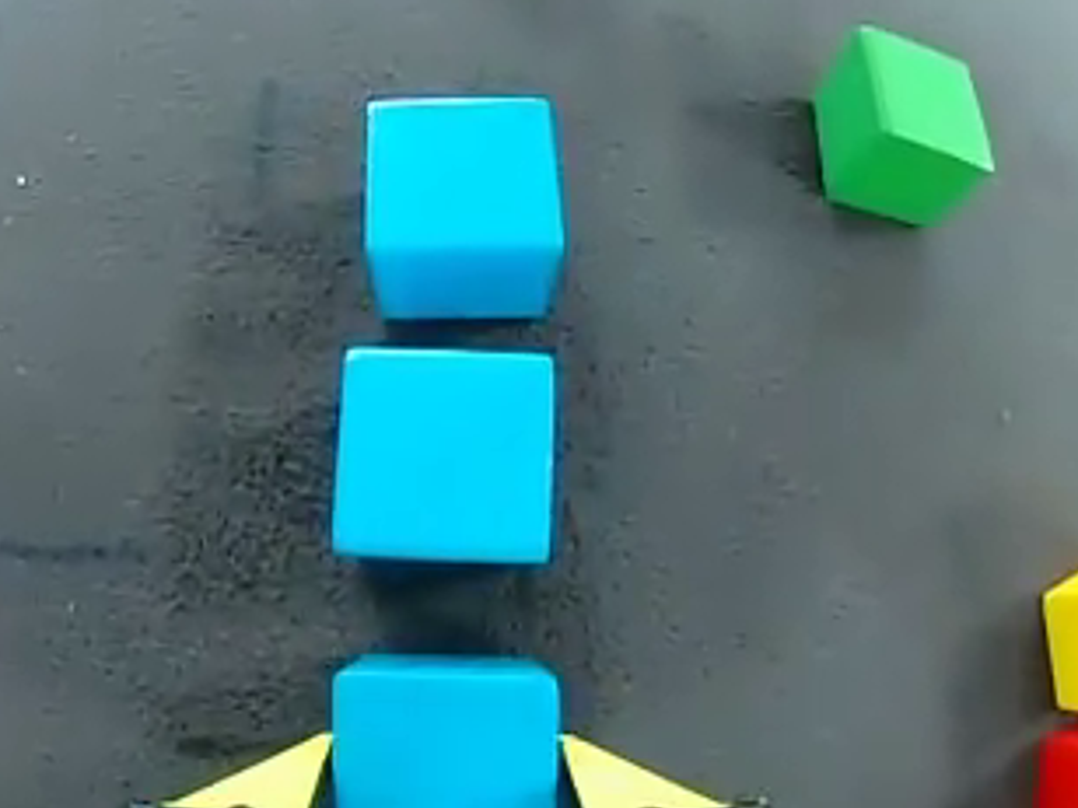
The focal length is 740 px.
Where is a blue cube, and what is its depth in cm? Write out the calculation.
Location: (460, 169)
Edge pixels: (369, 208), (561, 208)
Apparent size = 561 - 369 = 192 px
Physical size ~ 3.0 cm
Distance from the camera = focal length * physical size / apparent size = 740 * 3.0 / 192 = 11.6 cm
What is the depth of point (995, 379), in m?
0.136
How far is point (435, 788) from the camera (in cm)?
9.2
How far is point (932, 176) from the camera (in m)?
0.121
